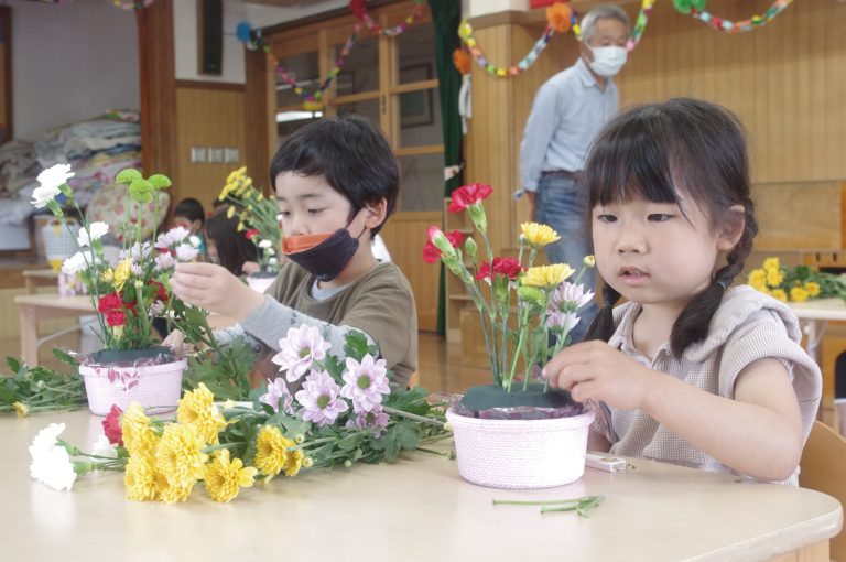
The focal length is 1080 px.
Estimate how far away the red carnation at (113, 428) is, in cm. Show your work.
Endpoints: (114, 404), (114, 445)
True size: about 4.3 cm
Apparent size = 445 - 404 = 41 px
Depth = focal length * true size / apparent size = 1080 * 4.3 / 41 = 113.3 cm
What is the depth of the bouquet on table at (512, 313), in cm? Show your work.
Endpoints: (484, 183), (526, 489)
True size: about 29.9 cm
Apparent size = sqrt((526 - 484)^2 + (489 - 183)^2) = 309 px
Depth = focal length * true size / apparent size = 1080 * 29.9 / 309 = 104.5 cm
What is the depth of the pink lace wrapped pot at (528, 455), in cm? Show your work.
Endpoints: (445, 418), (594, 418)
True size: about 14.2 cm
Apparent size = 594 - 445 = 149 px
Depth = focal length * true size / apparent size = 1080 * 14.2 / 149 = 102.9 cm
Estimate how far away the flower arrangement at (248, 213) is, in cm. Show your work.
Endpoints: (227, 175), (279, 267)
True size: about 37.2 cm
Apparent size = sqrt((279 - 227)^2 + (267 - 175)^2) = 106 px
Depth = focal length * true size / apparent size = 1080 * 37.2 / 106 = 379.0 cm
